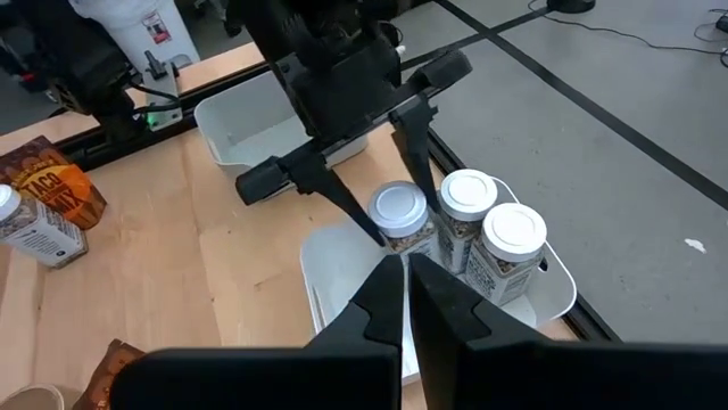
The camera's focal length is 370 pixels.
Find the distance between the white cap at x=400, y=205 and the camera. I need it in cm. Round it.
28 centimeters.
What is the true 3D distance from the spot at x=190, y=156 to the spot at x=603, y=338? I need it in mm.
542 millimeters.
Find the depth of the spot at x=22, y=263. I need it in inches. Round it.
18 inches.
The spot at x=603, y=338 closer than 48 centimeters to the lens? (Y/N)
Y.
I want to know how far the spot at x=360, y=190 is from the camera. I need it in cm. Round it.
45 centimeters.
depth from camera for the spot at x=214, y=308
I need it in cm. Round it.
39 centimeters.
